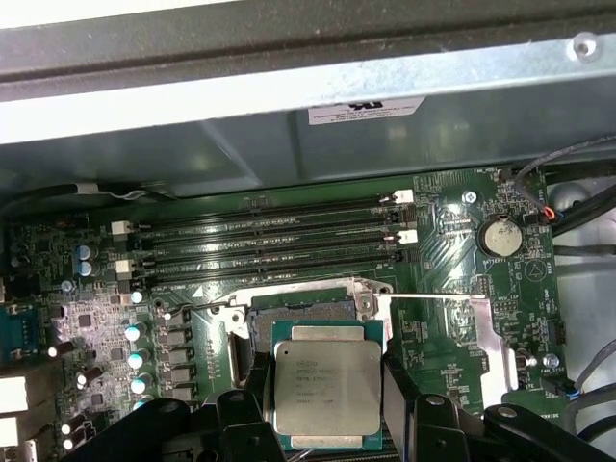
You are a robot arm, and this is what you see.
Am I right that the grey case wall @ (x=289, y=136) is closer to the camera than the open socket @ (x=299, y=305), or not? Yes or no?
yes
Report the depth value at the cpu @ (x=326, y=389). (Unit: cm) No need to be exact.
About 15 centimeters from the camera.
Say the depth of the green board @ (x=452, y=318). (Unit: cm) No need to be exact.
Estimated at 21 centimeters.
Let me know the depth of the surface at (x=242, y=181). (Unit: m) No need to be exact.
The surface at (x=242, y=181) sits about 0.19 meters away.
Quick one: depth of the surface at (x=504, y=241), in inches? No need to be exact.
About 8 inches.
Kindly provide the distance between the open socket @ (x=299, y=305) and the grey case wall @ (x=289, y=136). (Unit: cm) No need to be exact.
Roughly 12 centimeters.
